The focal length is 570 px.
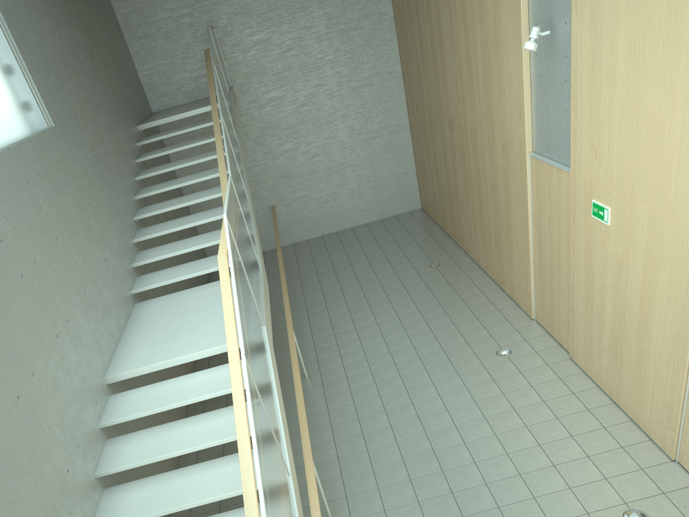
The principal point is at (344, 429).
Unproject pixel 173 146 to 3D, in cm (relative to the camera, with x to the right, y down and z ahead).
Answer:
(-259, -430, 868)

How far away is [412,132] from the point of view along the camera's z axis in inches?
443

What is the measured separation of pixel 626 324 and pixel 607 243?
2.41 feet

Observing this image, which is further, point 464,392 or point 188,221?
point 188,221

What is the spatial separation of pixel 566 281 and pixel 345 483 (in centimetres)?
325

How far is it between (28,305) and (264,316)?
6.37 feet

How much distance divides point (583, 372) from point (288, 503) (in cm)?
407

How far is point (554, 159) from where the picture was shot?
582 cm

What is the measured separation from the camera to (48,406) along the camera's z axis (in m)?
4.14

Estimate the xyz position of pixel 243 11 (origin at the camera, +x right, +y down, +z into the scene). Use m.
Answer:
(-1.76, -7.27, 9.93)

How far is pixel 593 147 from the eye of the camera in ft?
16.0

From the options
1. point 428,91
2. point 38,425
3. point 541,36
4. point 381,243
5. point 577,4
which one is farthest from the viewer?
point 381,243

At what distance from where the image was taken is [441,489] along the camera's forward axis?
5.35 metres

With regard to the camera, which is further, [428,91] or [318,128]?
[318,128]

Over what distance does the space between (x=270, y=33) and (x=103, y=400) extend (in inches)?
335

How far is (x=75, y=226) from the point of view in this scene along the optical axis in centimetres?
553

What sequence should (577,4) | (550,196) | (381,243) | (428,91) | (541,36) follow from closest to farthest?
1. (577,4)
2. (541,36)
3. (550,196)
4. (428,91)
5. (381,243)

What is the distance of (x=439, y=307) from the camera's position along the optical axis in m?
8.34

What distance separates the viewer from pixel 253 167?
1135 cm

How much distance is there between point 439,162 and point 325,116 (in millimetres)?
2734

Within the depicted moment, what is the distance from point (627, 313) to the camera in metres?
5.07

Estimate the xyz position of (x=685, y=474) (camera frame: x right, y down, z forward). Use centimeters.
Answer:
(289, 38, 483)
